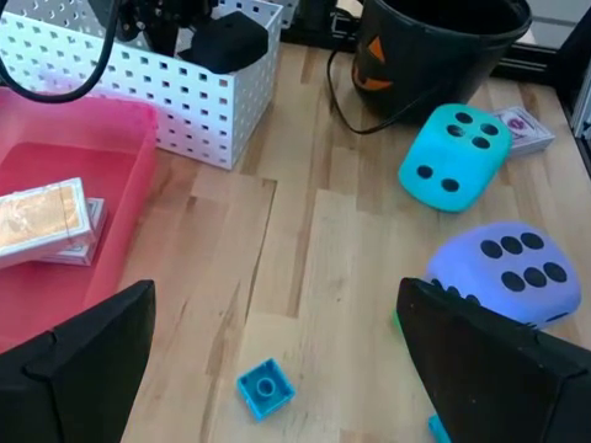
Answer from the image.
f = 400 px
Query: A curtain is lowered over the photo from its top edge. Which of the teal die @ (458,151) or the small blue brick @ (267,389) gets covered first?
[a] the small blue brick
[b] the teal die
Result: b
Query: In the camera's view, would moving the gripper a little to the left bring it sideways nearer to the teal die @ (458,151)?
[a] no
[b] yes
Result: a
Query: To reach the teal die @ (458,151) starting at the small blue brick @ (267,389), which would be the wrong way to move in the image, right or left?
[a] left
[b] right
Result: a
